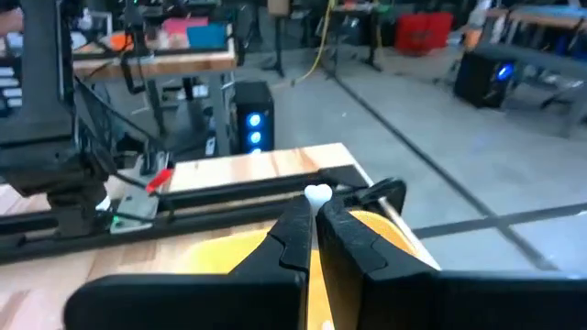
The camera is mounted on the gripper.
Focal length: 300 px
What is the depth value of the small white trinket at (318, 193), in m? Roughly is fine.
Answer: 0.10 meters
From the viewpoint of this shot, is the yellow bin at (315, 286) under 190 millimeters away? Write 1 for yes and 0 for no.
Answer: 0
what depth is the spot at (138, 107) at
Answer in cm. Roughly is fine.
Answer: 271 centimeters
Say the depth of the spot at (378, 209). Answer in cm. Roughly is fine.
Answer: 41 centimeters
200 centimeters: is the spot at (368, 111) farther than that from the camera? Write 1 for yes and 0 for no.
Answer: 1
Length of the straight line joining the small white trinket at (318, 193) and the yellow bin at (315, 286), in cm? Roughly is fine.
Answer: 24 centimeters
